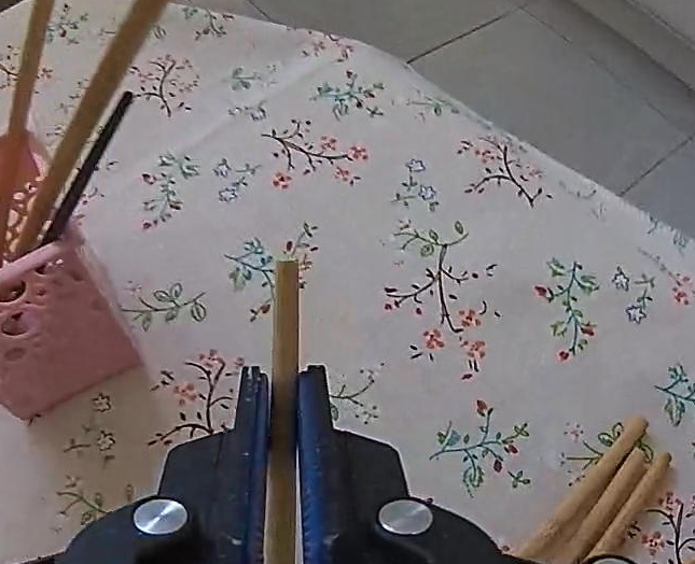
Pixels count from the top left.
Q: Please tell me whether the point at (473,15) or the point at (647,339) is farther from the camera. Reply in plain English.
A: Farther: the point at (473,15)
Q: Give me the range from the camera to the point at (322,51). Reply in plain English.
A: Looks like 41.0 centimeters.
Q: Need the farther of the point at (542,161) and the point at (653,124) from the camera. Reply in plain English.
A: The point at (653,124) lies farther out.
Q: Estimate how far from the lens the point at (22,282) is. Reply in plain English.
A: About 21.2 centimeters from the camera.
